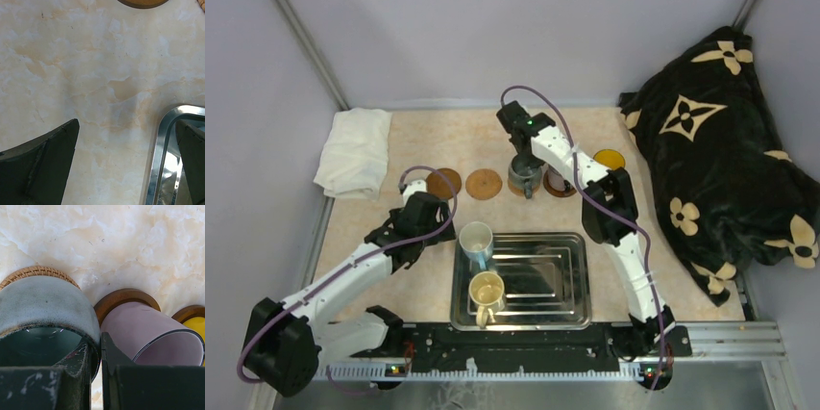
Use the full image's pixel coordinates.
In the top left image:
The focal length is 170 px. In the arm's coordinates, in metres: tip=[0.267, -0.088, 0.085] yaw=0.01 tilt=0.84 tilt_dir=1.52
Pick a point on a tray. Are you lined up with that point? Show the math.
Tray: at (158, 141)
Going straight down, the gripper lands at: (124, 115)
Gap right in the picture ≈ 0.045 m
Gap up in the picture ≈ -0.034 m
Picture right, in the arm's axes = (cos(yaw), sin(yaw)) = (cos(0.01), sin(0.01)) = (1.000, 0.010)
Picture up, in the arm's axes = (-sin(yaw), cos(yaw)) = (-0.010, 1.000)
Move = gap right * picture right + gap up * picture up = 0.045 * (1.000, 0.010) + (-0.034) * (-0.010, 1.000) = (0.045, -0.034) m
Target = tip + move = (0.267, -0.088) + (0.045, -0.034) = (0.312, -0.122) m
Length of the move = sqrt(0.045^2 + (-0.034)^2) = 0.056 m
Lined up (within 0.02 m)? 0.056 >= 0.02, so no
